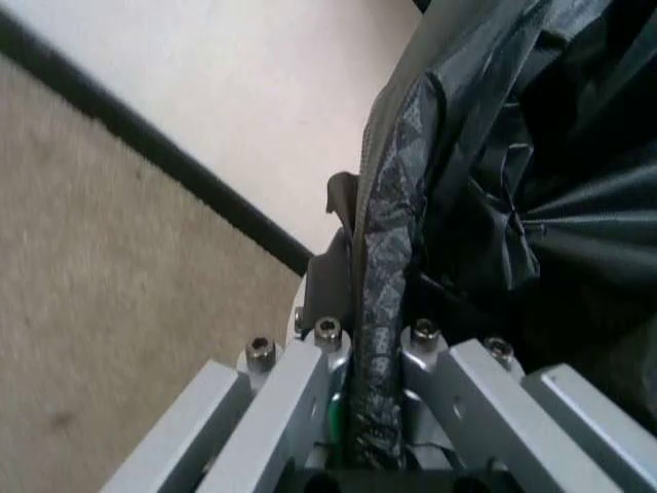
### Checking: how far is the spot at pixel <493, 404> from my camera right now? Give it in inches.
2.6 in

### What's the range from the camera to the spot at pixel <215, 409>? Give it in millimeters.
71 mm

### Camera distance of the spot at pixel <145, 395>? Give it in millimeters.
407 mm

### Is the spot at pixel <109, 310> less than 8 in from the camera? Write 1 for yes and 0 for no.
0

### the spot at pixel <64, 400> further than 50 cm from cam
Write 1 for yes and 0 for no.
0

